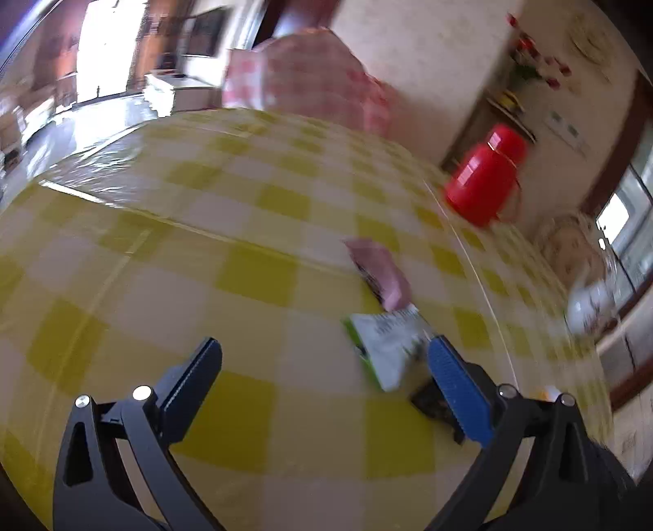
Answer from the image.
Prompt: how far away is the green-and-white snack packet at x=384, y=347 from the camera in this shot
Response: 0.169 m

Prompt: Which is the far one, the pink packet at x=380, y=269 or the spot at x=451, y=105?
Response: the spot at x=451, y=105

Prompt: Which would the camera see as farther away: the spot at x=399, y=121 or the dark packet at x=433, y=400?
Response: the spot at x=399, y=121

Prompt: Compute the depth of the spot at x=312, y=268 in camera coordinates.
Response: 0.216 m

Prompt: Find the depth of the spot at x=387, y=291.
Response: 0.211 m

Prompt: Work out which of the spot at x=134, y=335 and the spot at x=204, y=286 is closer to the camera.
Response: the spot at x=134, y=335

